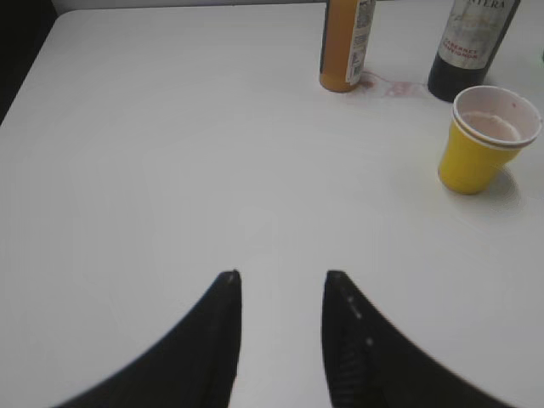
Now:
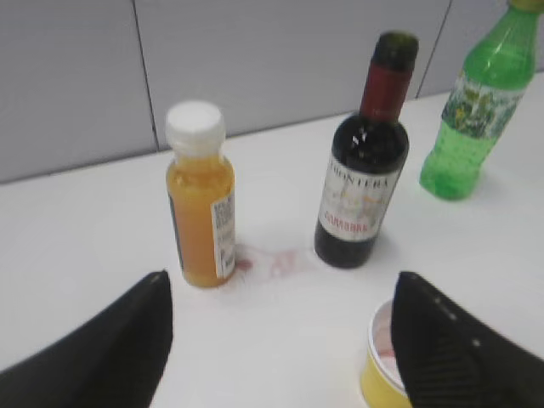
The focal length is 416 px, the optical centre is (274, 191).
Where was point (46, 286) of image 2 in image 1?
[225, 69]
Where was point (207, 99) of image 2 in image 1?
out of view
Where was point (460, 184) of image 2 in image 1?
out of view
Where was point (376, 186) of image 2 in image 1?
[493, 6]
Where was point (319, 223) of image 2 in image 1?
[437, 55]
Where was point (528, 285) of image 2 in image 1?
out of view
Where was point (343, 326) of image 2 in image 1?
[437, 131]
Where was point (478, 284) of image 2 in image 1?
out of view
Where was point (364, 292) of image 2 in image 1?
hidden
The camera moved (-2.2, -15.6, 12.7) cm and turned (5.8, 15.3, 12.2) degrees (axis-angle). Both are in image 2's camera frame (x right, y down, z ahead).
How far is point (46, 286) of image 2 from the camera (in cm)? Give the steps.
Match in image 1: (225, 69)
Lens distortion: small
Without the rotation = (225, 69) rotated by (-5.8, -15.3, -12.2) degrees = (87, 132)
Disparity in y = 132 - 286 = -154 px
Pixels from centre = 132 - 191 = -59 px
Depth = (focal length * move down - pixels from centre * move ahead) / disparity = (416 * (-15.6) - (-59) * 12.7) / (-154) = (-6489.6 - (-749.3)) / (-154) = -5740.3 / (-154) = 37.3 cm
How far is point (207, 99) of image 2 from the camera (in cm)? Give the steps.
Match in image 1: out of view, so can't triangulate
Depth ≈ 50.7 cm
